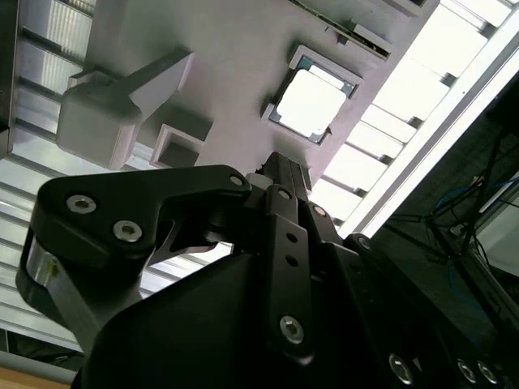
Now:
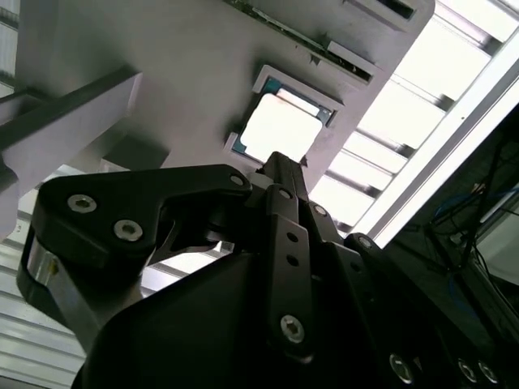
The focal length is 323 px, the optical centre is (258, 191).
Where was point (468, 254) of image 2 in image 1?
[467, 245]
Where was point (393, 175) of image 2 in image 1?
[404, 144]
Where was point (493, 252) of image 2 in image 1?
[492, 242]
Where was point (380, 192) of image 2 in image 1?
[392, 160]
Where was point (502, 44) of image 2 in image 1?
[496, 28]
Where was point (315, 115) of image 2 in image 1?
[340, 88]
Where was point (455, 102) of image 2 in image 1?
[457, 78]
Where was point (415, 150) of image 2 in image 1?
[423, 121]
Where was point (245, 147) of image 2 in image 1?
[280, 116]
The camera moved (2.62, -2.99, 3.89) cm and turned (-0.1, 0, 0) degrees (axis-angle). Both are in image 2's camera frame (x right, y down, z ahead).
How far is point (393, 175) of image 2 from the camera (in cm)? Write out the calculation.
In image 1: (404, 144)
Lens distortion: small
Corrected for the turn = (404, 144) rotated by (0.1, 0, 0) degrees = (404, 143)
Disparity in y = 143 − 175 = -32 px
Pixels from centre = 143 − 191 = -48 px
Depth = (focal length × move down − pixels from centre × move ahead) ÷ disparity = (323 × (-2.99) − (-48) × 3.89) ÷ (-32) = (-965.77 − (-186.72)) ÷ (-32) = -779.05 ÷ (-32) = 24.3 cm
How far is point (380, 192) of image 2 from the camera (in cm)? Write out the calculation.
In image 1: (392, 160)
Lens distortion: small
Corrected for the turn = (392, 160) rotated by (0.1, 0, 0) degrees = (392, 159)
Disparity in y = 159 − 192 = -33 px
Pixels from centre = 159 − 191 = -32 px
Depth = (focal length × move down − pixels from centre × move ahead) ÷ disparity = (323 × (-2.99) − (-32) × 3.89) ÷ (-33) = (-965.77 − (-124.48)) ÷ (-33) = -841.29 ÷ (-33) = 25.5 cm
